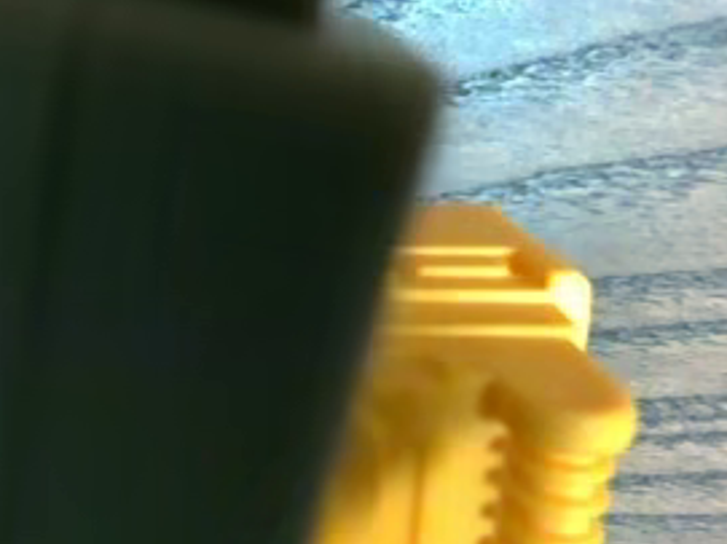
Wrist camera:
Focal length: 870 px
1. Find the depth of the spot at (674,170).
(a) 18.6 cm (b) 33.0 cm (c) 58.8 cm (d) 10.4 cm
(d)
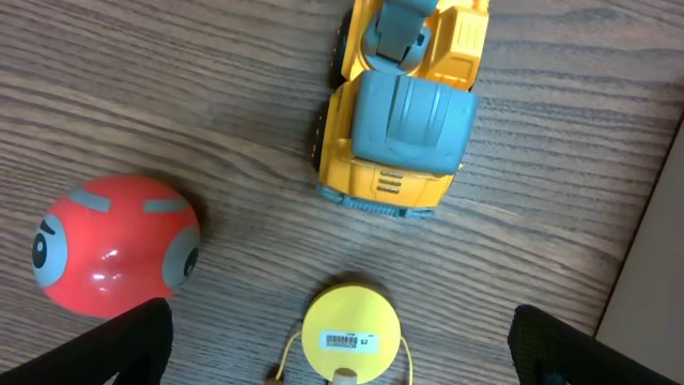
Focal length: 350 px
2. Find the depth of the spot at (44,200).
(a) 17.1 cm (b) 32.9 cm (c) 63.1 cm
(a)
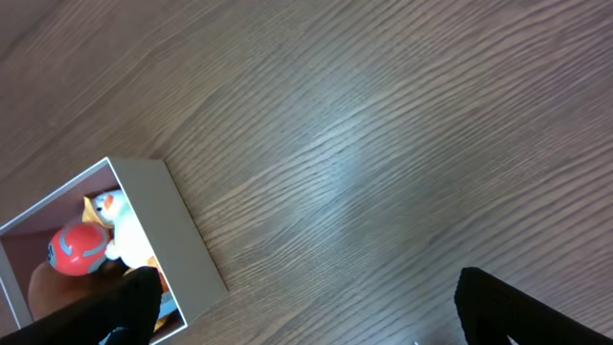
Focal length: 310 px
3. Find the depth of the spot at (577,23).
(a) 7.0 cm (b) 31.3 cm (c) 14.9 cm (d) 66.0 cm
(b)
